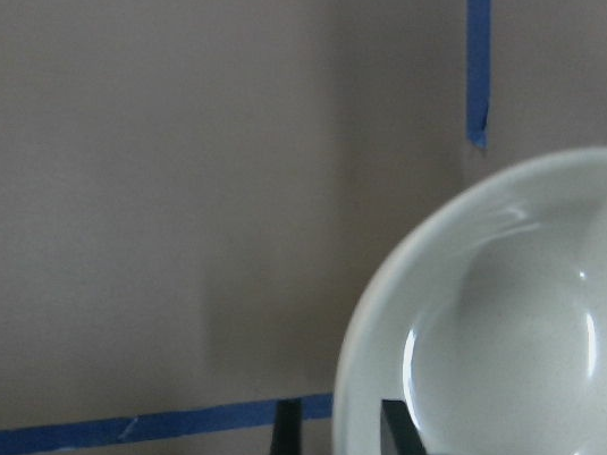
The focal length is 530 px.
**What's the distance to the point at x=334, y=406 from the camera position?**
20.4 centimetres.

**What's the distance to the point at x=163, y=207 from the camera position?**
18.6 centimetres.

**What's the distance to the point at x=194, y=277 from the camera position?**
19.0 centimetres.

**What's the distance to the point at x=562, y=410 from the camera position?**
20.7 centimetres.

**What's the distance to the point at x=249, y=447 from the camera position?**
19.9 centimetres.

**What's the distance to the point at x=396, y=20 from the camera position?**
19.6 centimetres.

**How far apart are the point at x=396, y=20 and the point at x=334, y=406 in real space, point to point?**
My estimate is 14.8 centimetres.

